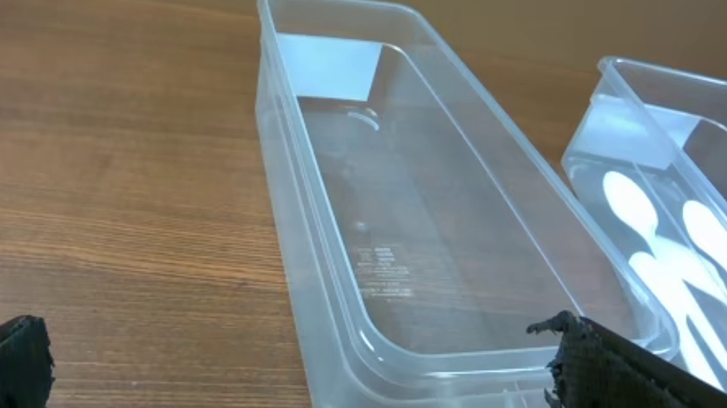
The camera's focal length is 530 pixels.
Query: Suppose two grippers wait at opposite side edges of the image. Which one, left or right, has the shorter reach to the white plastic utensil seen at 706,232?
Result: right
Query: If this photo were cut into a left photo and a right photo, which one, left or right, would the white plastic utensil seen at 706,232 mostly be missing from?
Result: left
